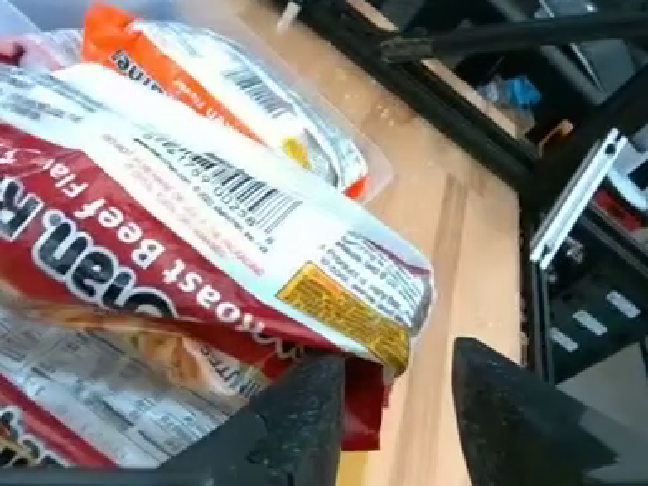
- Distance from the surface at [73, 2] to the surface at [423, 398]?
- 30.7 centimeters
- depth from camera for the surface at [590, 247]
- 59.1 centimeters
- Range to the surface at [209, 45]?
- 24.8 centimeters
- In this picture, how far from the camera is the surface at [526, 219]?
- 55.0 centimeters
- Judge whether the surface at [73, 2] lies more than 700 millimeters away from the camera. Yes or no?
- No
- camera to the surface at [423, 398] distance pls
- 31.2 centimeters
